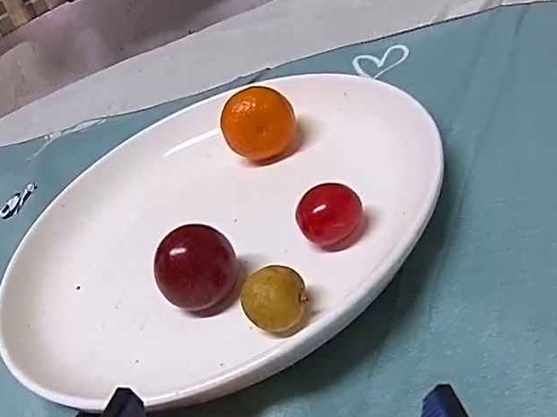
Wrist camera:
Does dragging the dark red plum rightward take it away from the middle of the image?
No

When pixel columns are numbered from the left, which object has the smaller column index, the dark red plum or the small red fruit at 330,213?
The dark red plum

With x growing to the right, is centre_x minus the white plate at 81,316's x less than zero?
No

